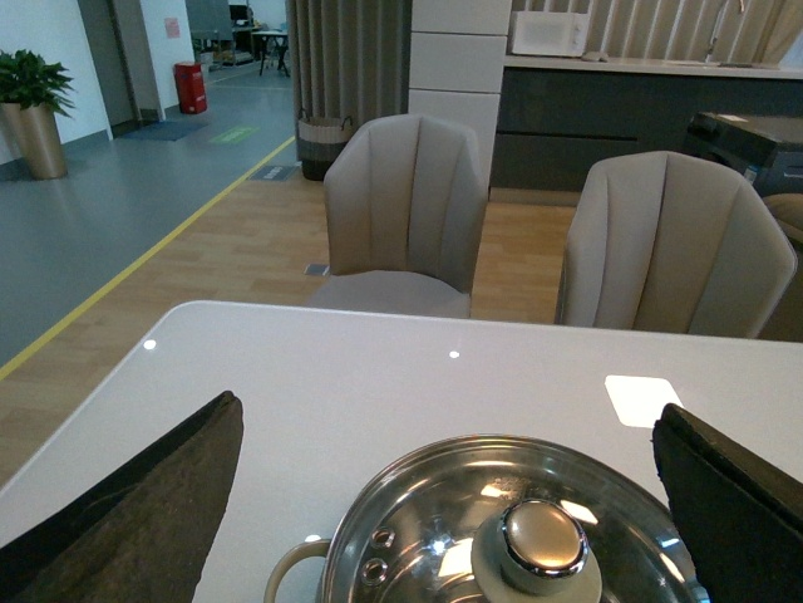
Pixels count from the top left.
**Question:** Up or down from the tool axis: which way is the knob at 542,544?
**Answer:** Shift down.

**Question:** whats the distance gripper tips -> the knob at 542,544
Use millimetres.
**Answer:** Distance is 191 millimetres.

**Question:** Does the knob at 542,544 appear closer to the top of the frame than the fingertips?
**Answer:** No.

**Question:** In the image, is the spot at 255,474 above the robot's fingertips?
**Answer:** No.

